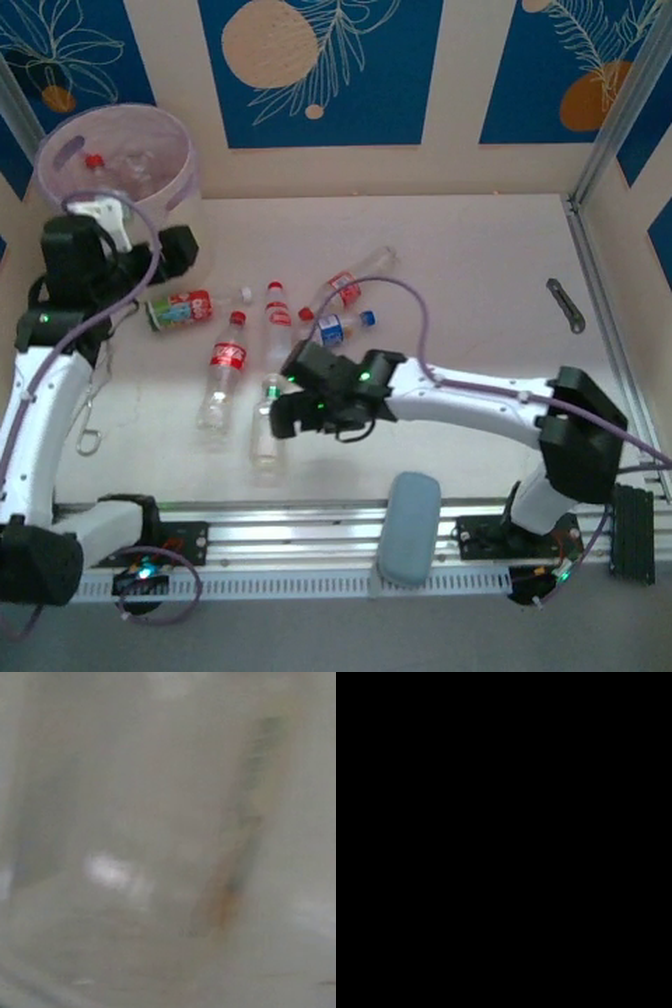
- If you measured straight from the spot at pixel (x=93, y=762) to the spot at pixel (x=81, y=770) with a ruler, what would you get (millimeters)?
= 4
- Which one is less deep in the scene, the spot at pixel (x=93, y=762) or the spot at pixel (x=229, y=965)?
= spot at pixel (x=93, y=762)
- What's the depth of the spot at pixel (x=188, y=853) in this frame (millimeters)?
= 151
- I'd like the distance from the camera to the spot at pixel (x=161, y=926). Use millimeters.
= 158
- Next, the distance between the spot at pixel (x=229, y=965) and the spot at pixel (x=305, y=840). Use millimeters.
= 49
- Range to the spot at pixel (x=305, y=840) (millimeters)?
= 183
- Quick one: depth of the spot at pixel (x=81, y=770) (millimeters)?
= 147
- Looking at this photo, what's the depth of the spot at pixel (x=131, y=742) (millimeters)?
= 141
